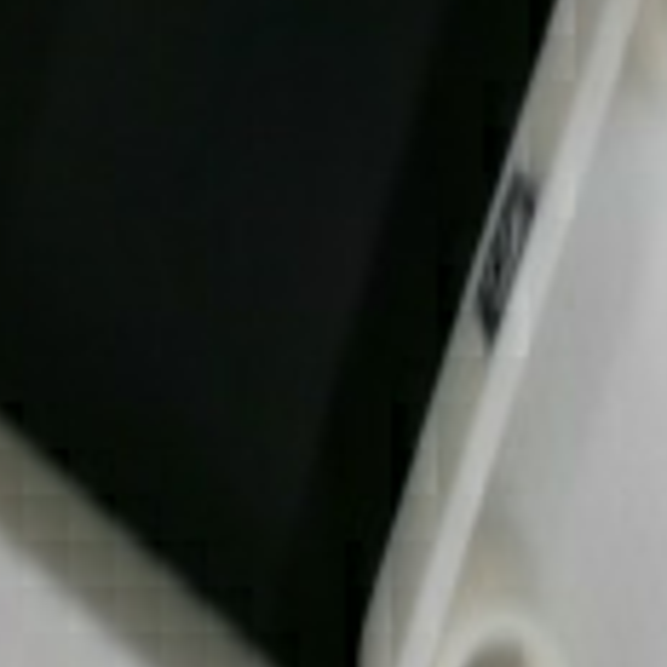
depth of the spot at [646, 83]:
216 mm
the spot at [123, 376] camera distance:
223 mm
the spot at [457, 652] camera depth:
211 mm
viewer distance to the spot at [25, 600]:
202 mm
the spot at [606, 497] depth from viewpoint:
234 mm
the spot at [566, 497] z-depth:
233 mm
